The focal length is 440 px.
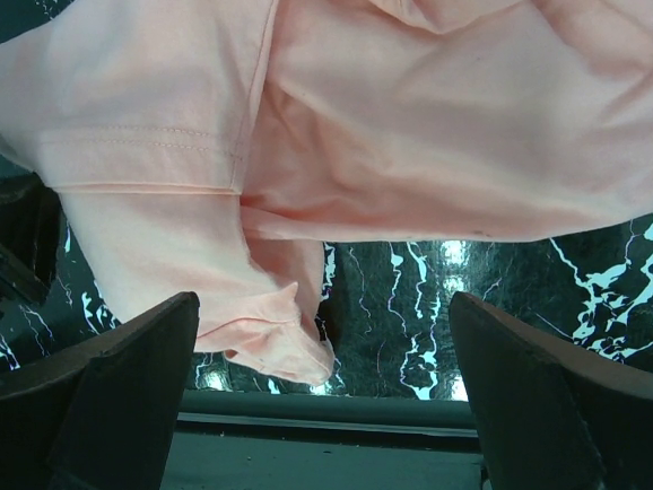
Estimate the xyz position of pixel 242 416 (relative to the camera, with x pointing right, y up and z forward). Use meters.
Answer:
(-0.065, -0.133, 0.342)

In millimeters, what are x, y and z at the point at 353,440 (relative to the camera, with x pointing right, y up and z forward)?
(19, -142, 319)

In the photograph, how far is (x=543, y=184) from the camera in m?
0.209

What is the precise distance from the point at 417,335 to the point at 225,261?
134mm

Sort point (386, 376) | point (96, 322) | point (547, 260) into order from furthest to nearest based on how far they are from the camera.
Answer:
point (96, 322) → point (386, 376) → point (547, 260)

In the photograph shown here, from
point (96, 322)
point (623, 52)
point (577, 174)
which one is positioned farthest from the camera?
point (96, 322)

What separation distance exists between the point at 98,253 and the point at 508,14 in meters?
0.216

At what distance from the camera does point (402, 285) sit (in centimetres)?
26.2

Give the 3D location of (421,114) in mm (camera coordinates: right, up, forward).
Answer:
(44, 60, 204)

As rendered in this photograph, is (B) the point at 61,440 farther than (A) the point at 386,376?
No

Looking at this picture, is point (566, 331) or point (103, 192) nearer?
point (103, 192)

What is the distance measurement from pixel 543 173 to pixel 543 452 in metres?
0.155

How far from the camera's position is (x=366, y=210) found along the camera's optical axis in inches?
8.90

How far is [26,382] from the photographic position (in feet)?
0.250

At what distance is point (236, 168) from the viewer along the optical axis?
0.192 m

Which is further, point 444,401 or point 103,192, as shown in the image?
point 444,401

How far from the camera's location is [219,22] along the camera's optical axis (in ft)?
0.614

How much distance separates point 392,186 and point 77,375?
17.2 cm

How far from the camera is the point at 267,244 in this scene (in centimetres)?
21.9

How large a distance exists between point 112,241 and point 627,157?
24.0 cm

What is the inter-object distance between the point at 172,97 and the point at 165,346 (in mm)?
118

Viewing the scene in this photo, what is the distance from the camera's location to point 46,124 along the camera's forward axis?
19.9 cm

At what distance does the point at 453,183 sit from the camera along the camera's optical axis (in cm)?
21.6
